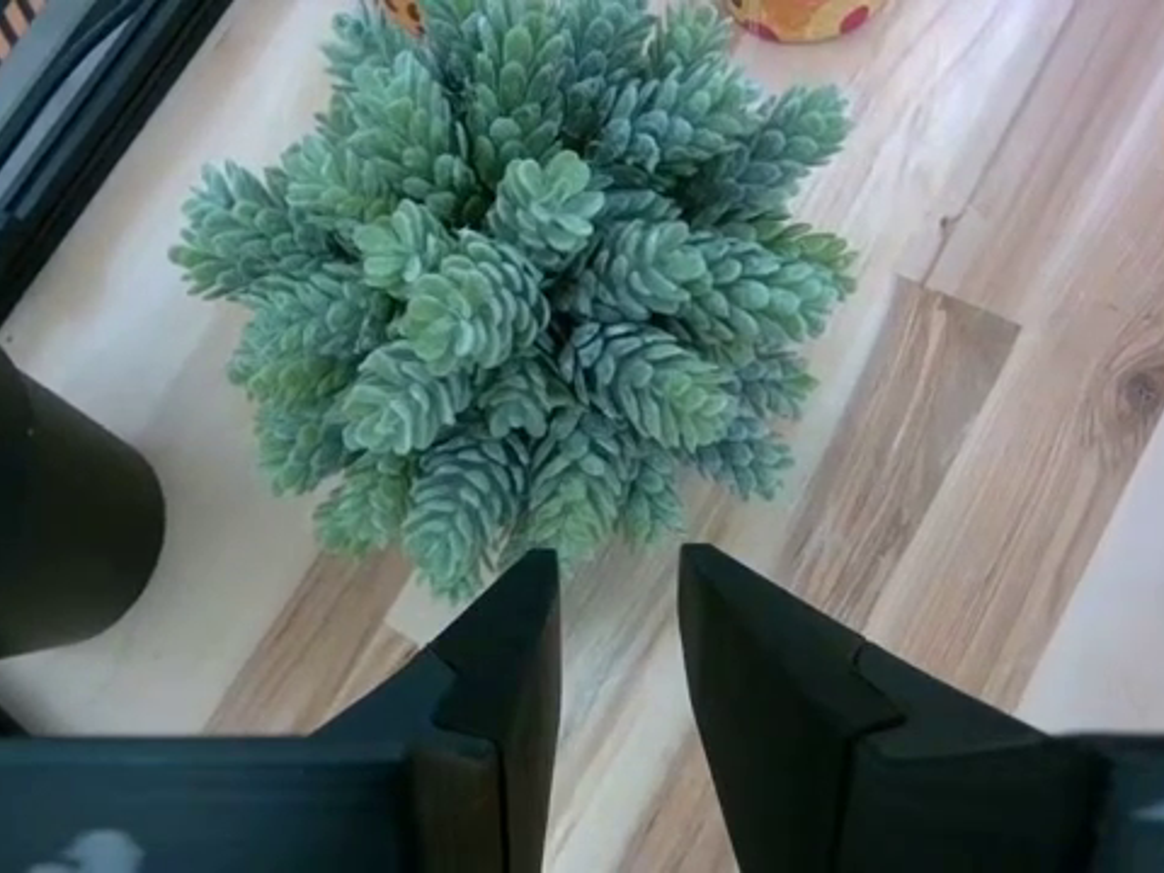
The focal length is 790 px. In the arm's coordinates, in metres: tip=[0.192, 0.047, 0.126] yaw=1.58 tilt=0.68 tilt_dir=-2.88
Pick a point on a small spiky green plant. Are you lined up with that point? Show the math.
Small spiky green plant: pixel (527, 275)
Where the gripper would land if it went straight down: (669, 644)
Offset right in the picture ~ -0.015 m
Offset up in the picture ~ 0.058 m
Picture right, in the arm's axes = (cos(yaw), sin(yaw)) = (cos(1.58), sin(1.58)) = (-0.009, 1.000)
Picture up, in the arm's axes = (-sin(yaw), cos(yaw)) = (-1.000, -0.009)
Move = offset right * picture right + offset up * picture up = -0.015 * (-0.009, 1.000) + 0.058 * (-1.000, -0.009) = (-0.058, -0.016) m
Goal = tip + move = (0.192, 0.047) + (-0.058, -0.016) = (0.134, 0.031) m
Distance to move = sqrt((-0.058)**2 + (-0.016)**2) = 0.060 m
Lined up (within 0.02 m)? 0.060 >= 0.02, so no
